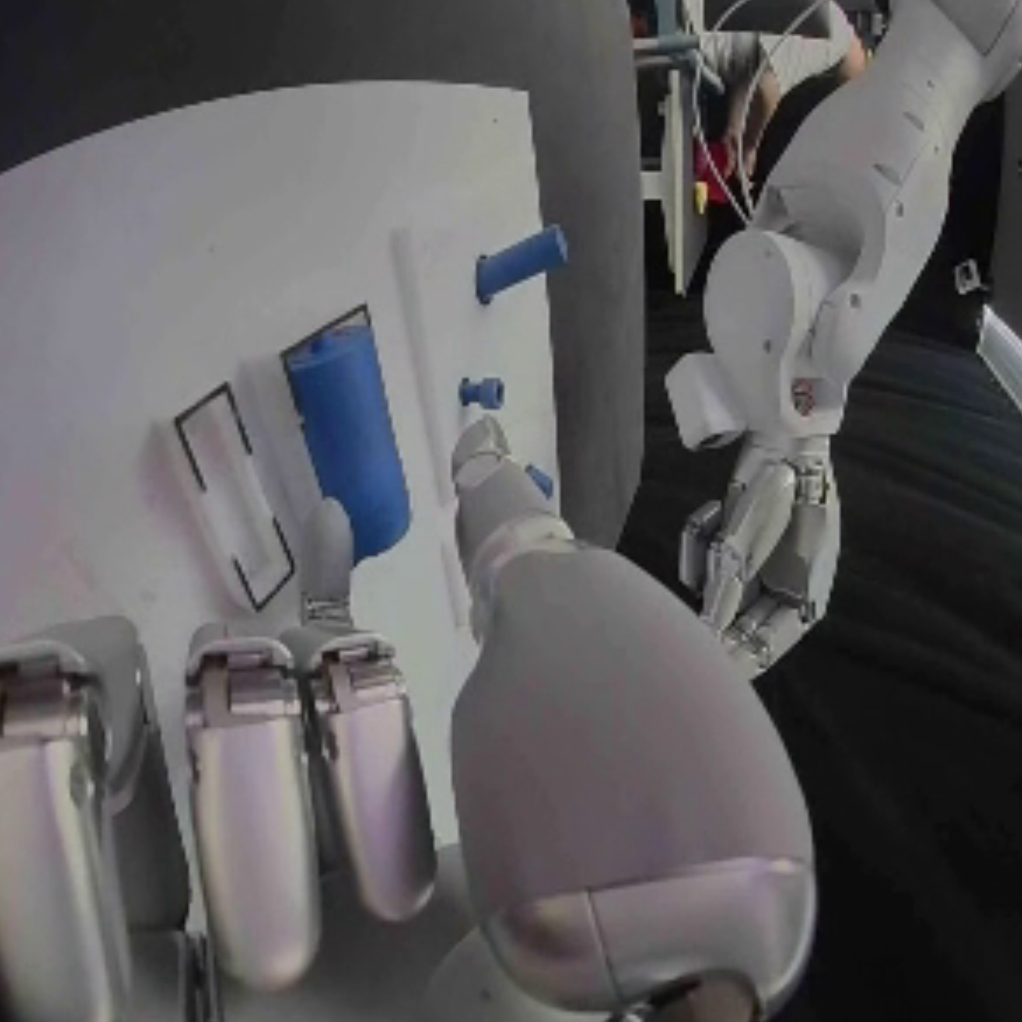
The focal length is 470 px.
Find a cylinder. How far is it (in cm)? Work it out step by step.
Position in the image: (355, 428)
Endpoints: (311, 448), (392, 427)
Size in the image = sqrt((392 - 311)**2 + (448 - 427)**2) = 84 px
True size ~ 2.6 cm
Distance from the camera = focal length * true size / size in the image = 470 * 2.6 / 84 = 14.5 cm
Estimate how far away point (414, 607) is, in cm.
23.9
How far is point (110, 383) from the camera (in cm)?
10.0
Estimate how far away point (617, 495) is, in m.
0.61
